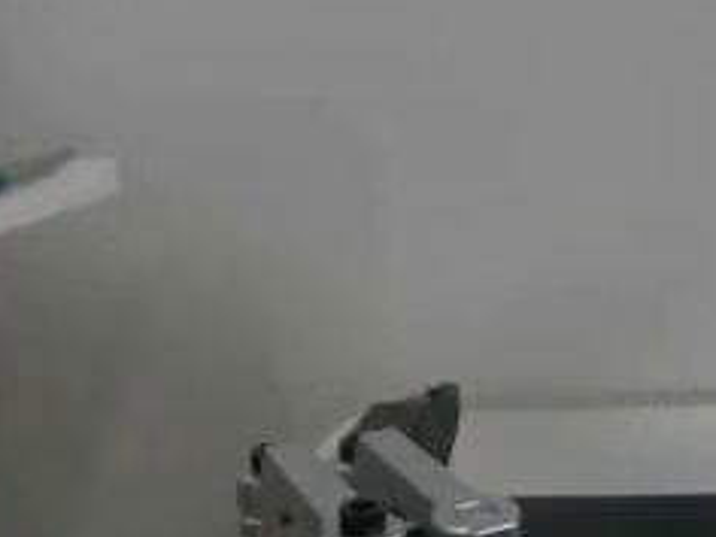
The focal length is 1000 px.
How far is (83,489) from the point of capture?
901 millimetres

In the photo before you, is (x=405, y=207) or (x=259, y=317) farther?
(x=259, y=317)

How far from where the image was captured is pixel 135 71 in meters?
0.77

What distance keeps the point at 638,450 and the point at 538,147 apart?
0.709ft

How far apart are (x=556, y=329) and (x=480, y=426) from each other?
0.284 ft

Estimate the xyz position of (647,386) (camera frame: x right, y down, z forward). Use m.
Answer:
(0.209, 0.087, 0.712)

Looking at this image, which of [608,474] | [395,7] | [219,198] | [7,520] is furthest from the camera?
[7,520]

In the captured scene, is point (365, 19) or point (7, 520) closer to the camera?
point (365, 19)

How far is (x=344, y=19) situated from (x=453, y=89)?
91mm

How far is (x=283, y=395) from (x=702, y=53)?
0.41 meters

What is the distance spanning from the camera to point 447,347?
755 mm

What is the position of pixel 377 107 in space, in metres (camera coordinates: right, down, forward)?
(0.015, -0.114, 0.718)

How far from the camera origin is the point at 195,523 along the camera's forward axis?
875 mm

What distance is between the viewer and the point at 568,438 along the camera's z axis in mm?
678

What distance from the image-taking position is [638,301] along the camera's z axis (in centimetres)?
69.5

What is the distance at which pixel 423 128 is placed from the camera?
2.334ft

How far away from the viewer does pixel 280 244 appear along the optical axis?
77.6 centimetres

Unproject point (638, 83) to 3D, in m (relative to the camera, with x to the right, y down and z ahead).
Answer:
(0.188, -0.125, 0.649)

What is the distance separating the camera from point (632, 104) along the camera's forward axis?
0.66m

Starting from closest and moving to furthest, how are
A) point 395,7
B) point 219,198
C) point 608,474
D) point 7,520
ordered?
point 608,474
point 395,7
point 219,198
point 7,520

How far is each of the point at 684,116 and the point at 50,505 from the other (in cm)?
60.6

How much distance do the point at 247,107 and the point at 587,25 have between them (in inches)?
10.03
